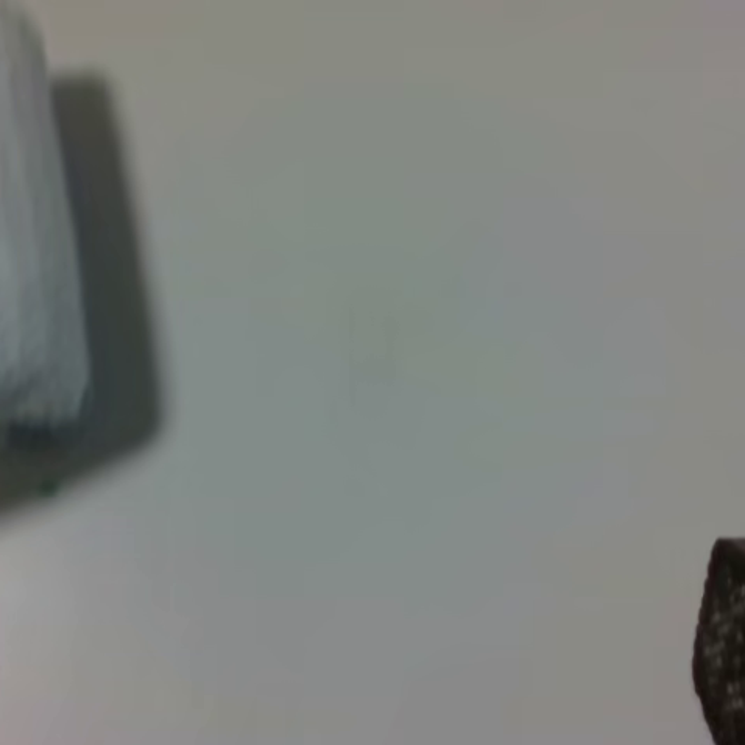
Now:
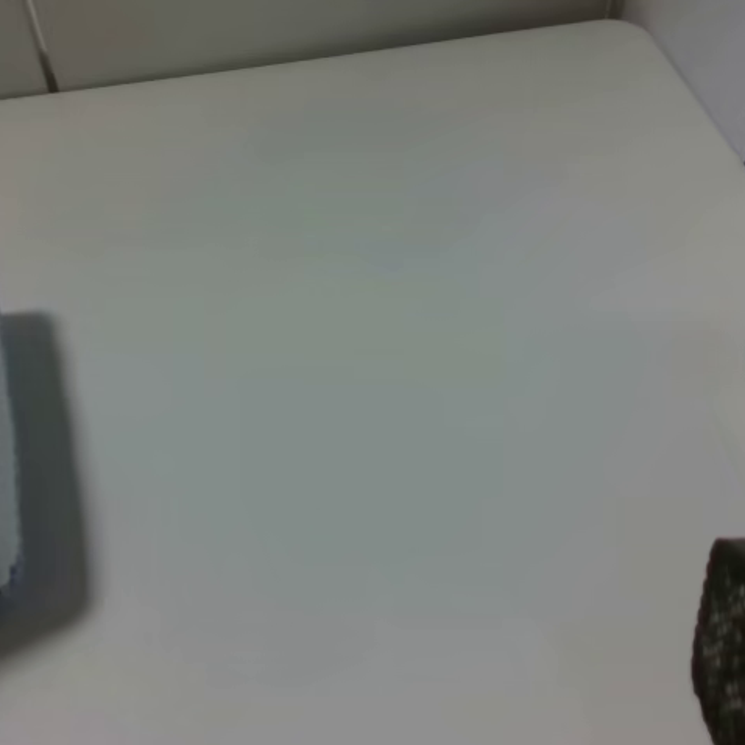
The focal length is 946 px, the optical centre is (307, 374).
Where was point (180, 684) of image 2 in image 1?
[250, 517]
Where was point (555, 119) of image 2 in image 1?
out of view
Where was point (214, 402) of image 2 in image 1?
[288, 208]
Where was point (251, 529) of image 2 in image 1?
[325, 358]
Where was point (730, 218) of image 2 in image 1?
out of view
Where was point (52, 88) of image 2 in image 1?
out of view
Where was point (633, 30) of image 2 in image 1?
out of view
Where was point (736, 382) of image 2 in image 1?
out of view
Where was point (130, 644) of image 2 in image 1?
[200, 472]
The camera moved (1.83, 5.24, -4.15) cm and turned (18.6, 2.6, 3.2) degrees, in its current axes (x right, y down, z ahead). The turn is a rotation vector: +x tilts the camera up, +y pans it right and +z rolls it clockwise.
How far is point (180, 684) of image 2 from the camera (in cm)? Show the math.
In image 1: (250, 517)
Lens distortion: small
With the camera's turn undone = (250, 517) rotated by (-18.6, -2.6, -3.2) degrees = (216, 866)
Shift in y = 866 - 684 = 182 px
Pixels from centre = 866 - 374 = 492 px
Depth = (focal length * move down - pixels from centre * move ahead) / shift = (946 * 5.24 - 492 * (-4.15)) / 182 = (4957.04 - (-2041.8)) / 182 = 6998.84 / 182 = 38.5 cm
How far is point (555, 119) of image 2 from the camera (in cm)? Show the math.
In image 1: out of view, so can't triangulate
Estimated depth: about 60.6 cm
